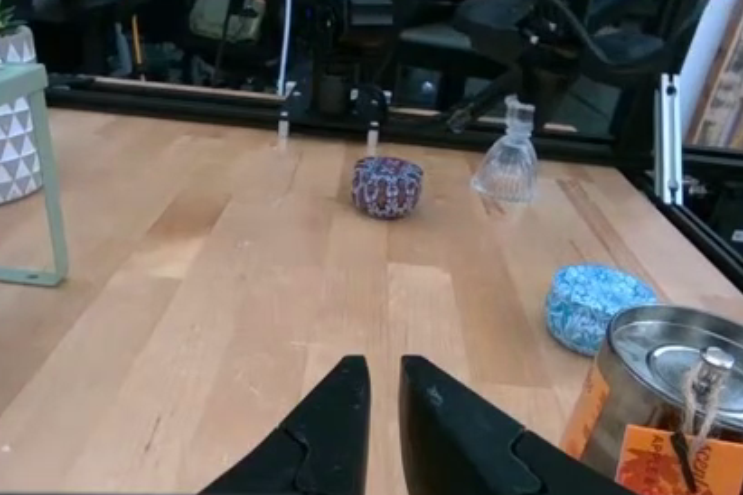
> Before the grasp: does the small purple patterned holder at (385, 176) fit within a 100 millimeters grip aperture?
Yes.
